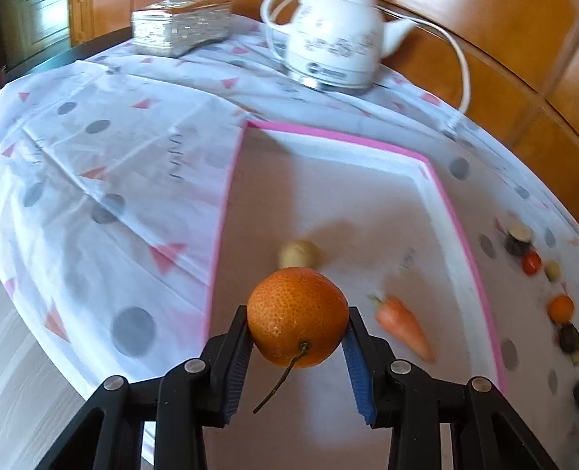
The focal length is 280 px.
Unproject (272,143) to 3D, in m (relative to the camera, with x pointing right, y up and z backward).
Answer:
(-0.016, 0.083, -0.245)

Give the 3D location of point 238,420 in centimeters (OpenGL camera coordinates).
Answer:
(-2.8, -9.8, -12.2)

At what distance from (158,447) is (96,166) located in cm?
25.1

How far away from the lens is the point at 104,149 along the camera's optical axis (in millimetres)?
222

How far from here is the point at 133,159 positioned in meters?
0.221

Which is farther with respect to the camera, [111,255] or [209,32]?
[209,32]

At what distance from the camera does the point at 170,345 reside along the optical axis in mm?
140

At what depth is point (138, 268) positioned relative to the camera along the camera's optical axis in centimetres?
16.2

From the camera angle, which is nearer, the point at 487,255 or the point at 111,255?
the point at 111,255

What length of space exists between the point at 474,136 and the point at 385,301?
418 millimetres

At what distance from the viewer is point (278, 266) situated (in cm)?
18.3

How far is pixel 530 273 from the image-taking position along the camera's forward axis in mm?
239

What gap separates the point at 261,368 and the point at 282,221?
10.6cm

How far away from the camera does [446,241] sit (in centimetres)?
21.7

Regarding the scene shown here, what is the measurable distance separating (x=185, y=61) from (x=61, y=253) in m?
0.356

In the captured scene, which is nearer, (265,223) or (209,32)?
(265,223)

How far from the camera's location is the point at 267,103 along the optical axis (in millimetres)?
304

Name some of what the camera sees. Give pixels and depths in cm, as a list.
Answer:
- pink-rimmed tray (434,222): 23.7 cm
- round stemmed orange (298,316): 9.4 cm
